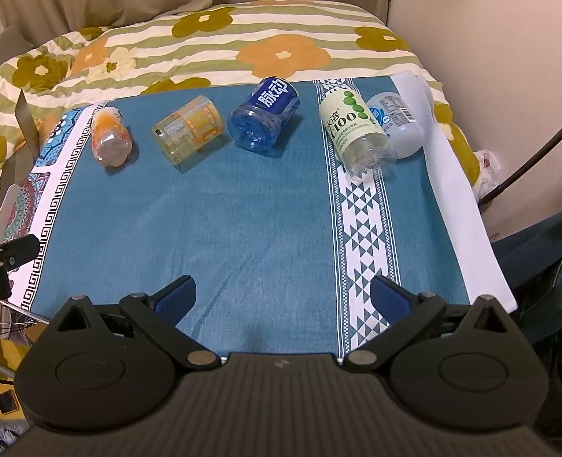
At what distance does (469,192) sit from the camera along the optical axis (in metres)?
0.244

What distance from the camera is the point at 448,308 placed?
82 mm

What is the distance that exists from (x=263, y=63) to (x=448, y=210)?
703 millimetres

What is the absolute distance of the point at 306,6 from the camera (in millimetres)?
877

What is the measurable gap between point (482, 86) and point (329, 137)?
2.254ft

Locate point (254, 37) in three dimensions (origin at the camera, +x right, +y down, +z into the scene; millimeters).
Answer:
(-92, -654, 773)

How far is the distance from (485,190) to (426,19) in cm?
73.4

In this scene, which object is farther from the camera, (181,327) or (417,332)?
(181,327)

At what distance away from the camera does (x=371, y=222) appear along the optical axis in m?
0.295

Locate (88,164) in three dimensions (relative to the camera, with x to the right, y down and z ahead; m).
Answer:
(-0.301, -0.096, 0.342)

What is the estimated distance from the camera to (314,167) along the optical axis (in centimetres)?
32.7

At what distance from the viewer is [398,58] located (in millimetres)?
680

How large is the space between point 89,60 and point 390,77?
122.9cm

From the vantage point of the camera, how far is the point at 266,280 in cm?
27.1

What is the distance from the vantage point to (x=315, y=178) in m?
0.321

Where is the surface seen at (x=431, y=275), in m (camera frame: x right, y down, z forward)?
(0.163, 0.053, 0.261)

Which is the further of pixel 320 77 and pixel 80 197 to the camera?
pixel 320 77

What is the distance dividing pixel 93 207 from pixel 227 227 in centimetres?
20.1

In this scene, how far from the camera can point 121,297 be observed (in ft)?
0.860

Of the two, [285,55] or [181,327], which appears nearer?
[181,327]

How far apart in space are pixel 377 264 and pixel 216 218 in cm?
18.3

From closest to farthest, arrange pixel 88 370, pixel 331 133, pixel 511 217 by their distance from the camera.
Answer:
1. pixel 88 370
2. pixel 331 133
3. pixel 511 217

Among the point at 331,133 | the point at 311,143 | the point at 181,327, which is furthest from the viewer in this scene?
the point at 311,143
